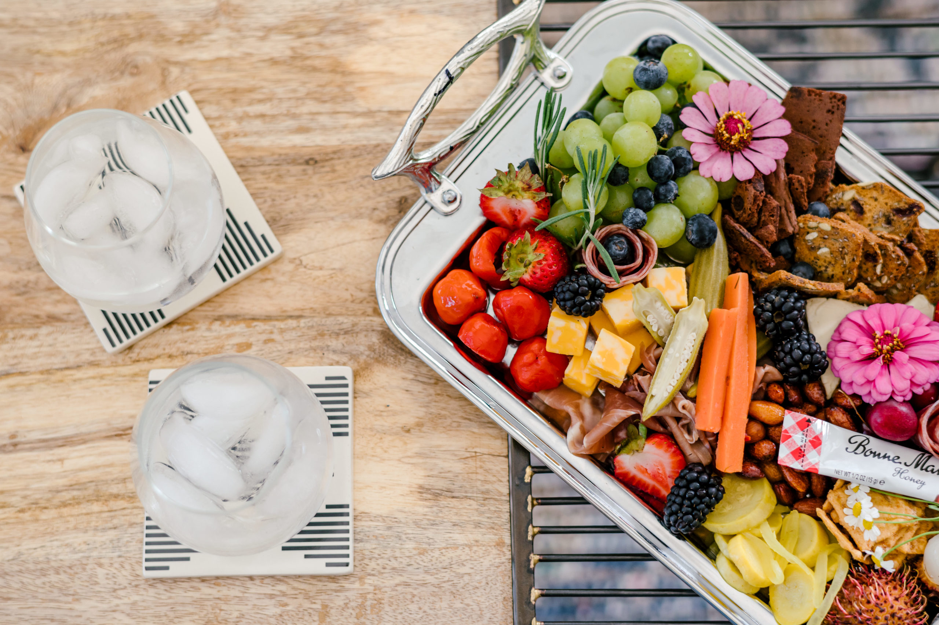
Input: At what distance from the camera does the spot at (858,282) appear in cm? Leave out the unit.
Output: 38.9
Input: Give the depth of the pickled okra at (677,357) relative to the camera. Answer in cm. Leave out the unit.
Output: 37.4
Input: Please compute the straight-line distance between the glass of ice water at (231,454) and the square coaster at (235,247). Answer in cm. Leave out the unit.
Output: 12.9
Input: Work out how far the rosemary sprig at (594,199) is from the camera's viewpoint. Answer in cm. Leave out the unit.
Output: 35.9
Input: dist the carrot stick at (738,375) to the pickled okra at (677,357) in cm? Leave out the unit.
Output: 3.1
Input: Give the depth of the second glass of ice water at (121,210) relative to the camera. Answer in cm. Leave out the unit.
Output: 36.8
